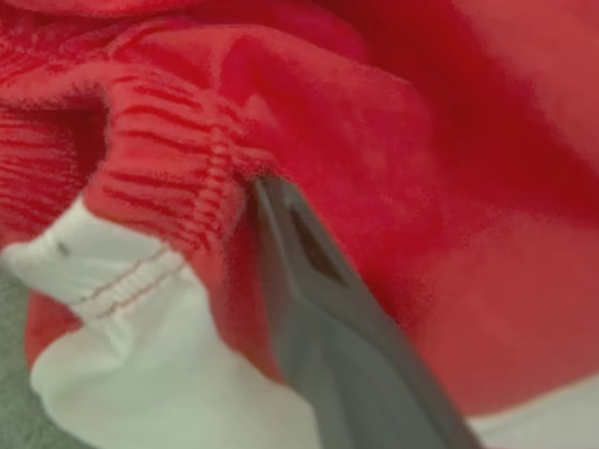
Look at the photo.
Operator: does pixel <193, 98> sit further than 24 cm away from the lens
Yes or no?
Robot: no
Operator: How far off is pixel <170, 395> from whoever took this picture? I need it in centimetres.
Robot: 10.1 cm
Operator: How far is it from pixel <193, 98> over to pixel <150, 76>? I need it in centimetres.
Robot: 0.8 cm
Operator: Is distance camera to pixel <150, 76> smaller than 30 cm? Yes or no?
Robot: yes
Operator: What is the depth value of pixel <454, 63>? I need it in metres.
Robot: 0.124 m
